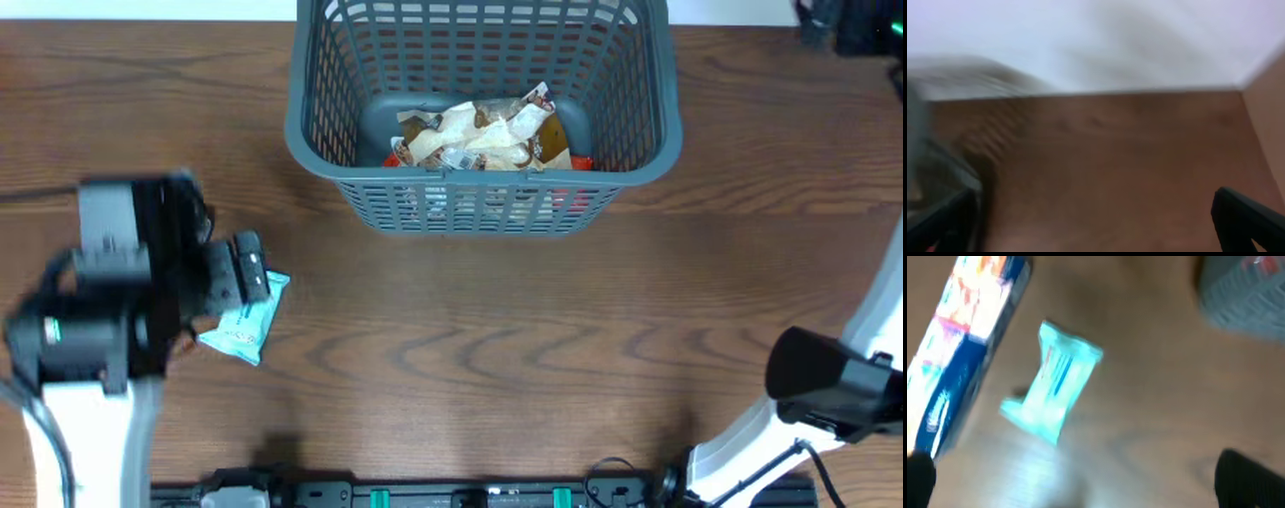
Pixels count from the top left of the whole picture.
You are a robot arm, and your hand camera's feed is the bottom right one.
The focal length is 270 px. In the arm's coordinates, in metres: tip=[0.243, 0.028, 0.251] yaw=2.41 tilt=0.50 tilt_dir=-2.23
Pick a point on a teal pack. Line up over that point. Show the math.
Teal pack: pixel (1055, 384)
Spot straight below the gripper: (1067, 406)
Offset right in the image ≈ -0.014 m
Offset up in the image ≈ 0.026 m
Image right, in the arm's axes = (cos(yaw), sin(yaw)) = (cos(2.41), sin(2.41)) = (-0.744, 0.668)
Image up, in the arm's axes = (-sin(yaw), cos(yaw)) = (-0.668, -0.744)
Move = offset right * image right + offset up * image up = -0.014 * (-0.744, 0.668) + 0.026 * (-0.668, -0.744) = (-0.007, -0.029) m
Goal = tip + move = (0.243, 0.028) + (-0.007, -0.029) = (0.236, -0.001) m
Length of the move = sqrt((-0.007)^2 + (-0.029)^2) = 0.030 m
Lined up before the move (within 0.02 m)? 0.030 >= 0.02, so no
